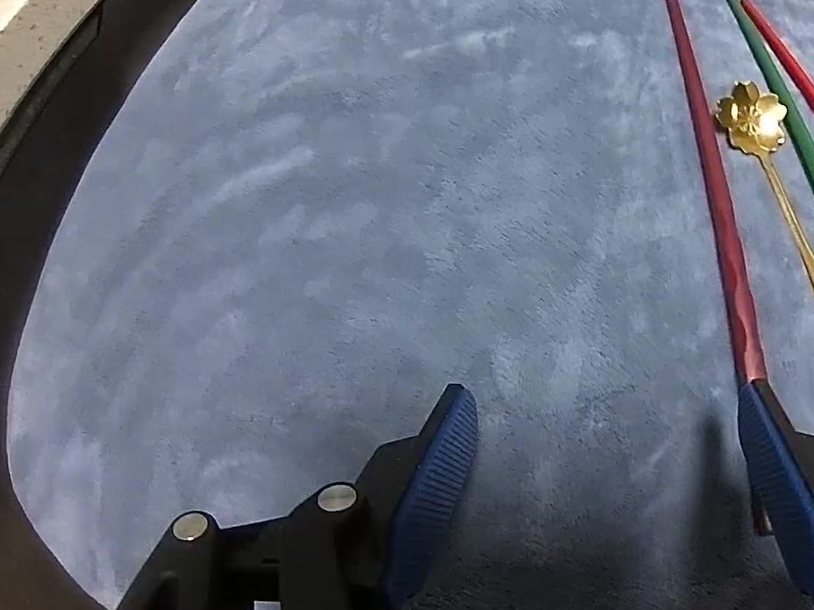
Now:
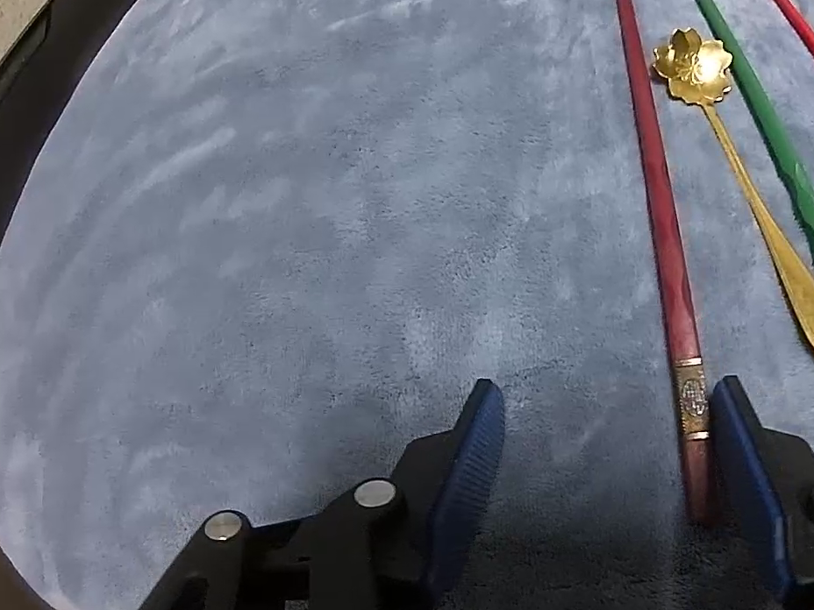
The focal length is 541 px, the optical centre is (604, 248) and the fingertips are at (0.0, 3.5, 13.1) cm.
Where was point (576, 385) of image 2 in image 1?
[651, 408]
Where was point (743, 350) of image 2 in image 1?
[792, 382]
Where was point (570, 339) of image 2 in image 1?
[645, 368]
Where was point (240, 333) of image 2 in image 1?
[327, 350]
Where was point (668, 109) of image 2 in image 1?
[730, 158]
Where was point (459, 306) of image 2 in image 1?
[543, 334]
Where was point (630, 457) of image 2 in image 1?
[693, 474]
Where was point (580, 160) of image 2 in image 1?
[651, 204]
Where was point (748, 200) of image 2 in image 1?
[799, 247]
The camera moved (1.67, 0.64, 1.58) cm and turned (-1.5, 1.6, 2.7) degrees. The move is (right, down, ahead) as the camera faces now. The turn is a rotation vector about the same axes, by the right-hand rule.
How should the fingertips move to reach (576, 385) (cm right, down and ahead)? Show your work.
Match in image 1: (651, 408)
Lens distortion: small
With the camera's turn undone = (651, 408) rotated by (1.5, -1.6, -2.7) degrees = (643, 390)
Disparity in x = 643 − 576 = 67 px
Pixels from centre = 643 − 604 = 39 px
Depth = (focal length × move right − pixels from centre × move ahead) ÷ disparity = (541 × 1.67 − 39 × 1.58) ÷ 67 = (903.47 − 61.62) ÷ 67 = 841.85 ÷ 67 = 12.6 cm
Right of the camera = (x − centre x) × depth ÷ focal length = (576 − 604) × 12.6 ÷ 541 = -0.7 cm
Down from the camera = (y − centre y) × depth ÷ focal length = (385 − 248) × 12.6 ÷ 541 = 3.2 cm
From the fingertips = (right, down, depth) − fingertips = (-0.7, 3.2, 12.6) − (0.0, 3.5, 13.1) = (-0.7, -0.3, -0.5) cm
Between the fingers? yes
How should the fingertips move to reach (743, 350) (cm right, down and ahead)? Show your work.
Match in image 1: (792, 382)
Lens distortion: too large to triangulate
Estimated depth ≈ 13.4 cm
Right of the camera ≈ 3.6 cm
Down from the camera ≈ 2.6 cm
From the fingertips = (right, down, depth) − fingertips = (3.6, 2.6, 13.4) − (0.0, 3.5, 13.1) = (3.6, -0.9, 0.3) cm
Between the fingers? maybe
